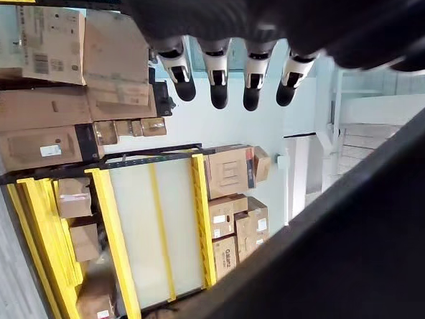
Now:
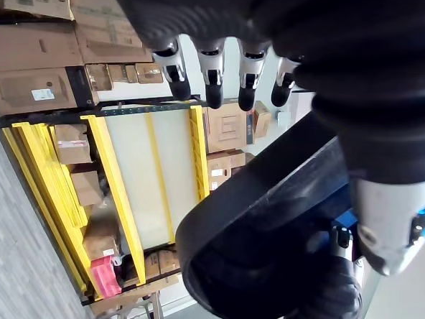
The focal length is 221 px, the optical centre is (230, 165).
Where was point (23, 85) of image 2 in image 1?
[32, 143]
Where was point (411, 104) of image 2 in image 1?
moved
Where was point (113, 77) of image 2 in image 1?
[119, 132]
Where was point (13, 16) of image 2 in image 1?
[29, 82]
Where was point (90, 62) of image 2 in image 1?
[98, 120]
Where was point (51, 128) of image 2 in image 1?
[55, 182]
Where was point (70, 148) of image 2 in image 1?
[72, 201]
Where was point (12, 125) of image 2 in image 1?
[17, 181]
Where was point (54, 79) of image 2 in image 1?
[63, 136]
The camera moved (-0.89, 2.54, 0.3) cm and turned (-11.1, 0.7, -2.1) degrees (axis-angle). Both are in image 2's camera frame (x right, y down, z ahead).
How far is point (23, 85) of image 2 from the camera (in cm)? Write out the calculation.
In image 1: (32, 143)
Lens distortion: small
Without the rotation = (32, 143) rotated by (11.1, -0.7, 2.1) degrees = (20, 90)
Disparity in y = 90 − 85 = 5 px, too small to triangulate
Depth by eye ≈ 114.2 cm
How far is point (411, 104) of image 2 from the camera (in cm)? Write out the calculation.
In image 1: it moved, so can't triangulate
Depth by eye ≈ 6.8 cm
